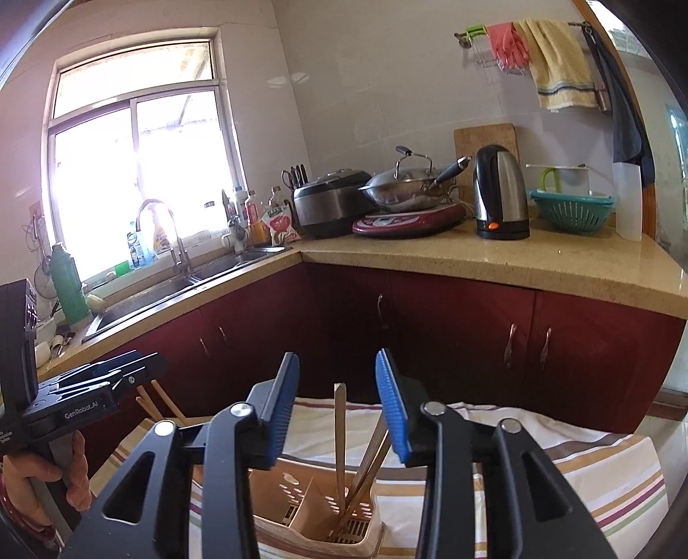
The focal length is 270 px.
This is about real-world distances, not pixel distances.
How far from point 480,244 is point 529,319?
0.22 metres

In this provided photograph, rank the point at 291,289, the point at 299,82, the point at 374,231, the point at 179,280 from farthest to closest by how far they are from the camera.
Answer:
1. the point at 299,82
2. the point at 179,280
3. the point at 291,289
4. the point at 374,231

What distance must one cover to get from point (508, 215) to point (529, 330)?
272 millimetres

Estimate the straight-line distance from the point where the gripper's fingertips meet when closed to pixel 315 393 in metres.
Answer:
0.96

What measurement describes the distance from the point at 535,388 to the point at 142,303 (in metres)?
1.34

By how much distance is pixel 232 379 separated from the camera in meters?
0.77

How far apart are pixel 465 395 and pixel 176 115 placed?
183.6 cm

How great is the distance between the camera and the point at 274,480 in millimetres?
233

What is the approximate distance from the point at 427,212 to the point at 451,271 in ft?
0.96

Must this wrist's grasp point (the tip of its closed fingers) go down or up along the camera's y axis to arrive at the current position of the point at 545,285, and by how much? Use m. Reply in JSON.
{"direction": "up", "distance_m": 0.053}

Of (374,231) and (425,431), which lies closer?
(425,431)

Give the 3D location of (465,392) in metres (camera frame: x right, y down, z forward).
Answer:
(0.327, 0.248, 0.577)

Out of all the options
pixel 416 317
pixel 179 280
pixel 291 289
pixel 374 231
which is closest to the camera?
pixel 416 317

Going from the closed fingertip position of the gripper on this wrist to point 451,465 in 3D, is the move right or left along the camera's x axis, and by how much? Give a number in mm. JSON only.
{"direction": "right", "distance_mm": 27}

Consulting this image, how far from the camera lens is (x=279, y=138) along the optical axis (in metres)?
1.36

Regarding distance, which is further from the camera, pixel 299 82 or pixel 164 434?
pixel 299 82

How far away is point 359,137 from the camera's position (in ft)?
3.86

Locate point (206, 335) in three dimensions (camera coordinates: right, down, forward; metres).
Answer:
(-0.379, 0.119, 0.702)

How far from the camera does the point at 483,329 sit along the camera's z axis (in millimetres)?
486

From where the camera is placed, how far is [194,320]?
67.1cm

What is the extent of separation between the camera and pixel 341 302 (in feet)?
2.74

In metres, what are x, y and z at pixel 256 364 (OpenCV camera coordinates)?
(-0.264, 0.233, 0.827)

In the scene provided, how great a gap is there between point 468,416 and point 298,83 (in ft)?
6.10

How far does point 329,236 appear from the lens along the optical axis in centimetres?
97.1

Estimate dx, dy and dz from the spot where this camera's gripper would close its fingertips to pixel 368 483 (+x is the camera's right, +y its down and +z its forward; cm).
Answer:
(2.4, 10.9, 3.5)

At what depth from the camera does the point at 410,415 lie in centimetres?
7.3
